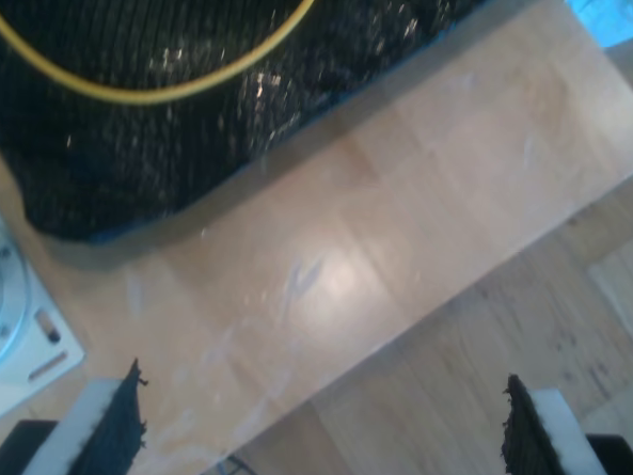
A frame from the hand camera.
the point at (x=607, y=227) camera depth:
138.0 centimeters
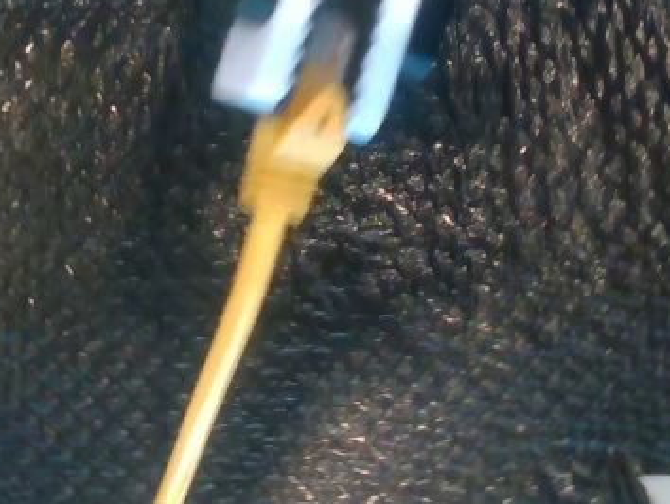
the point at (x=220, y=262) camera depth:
42.7 centimeters
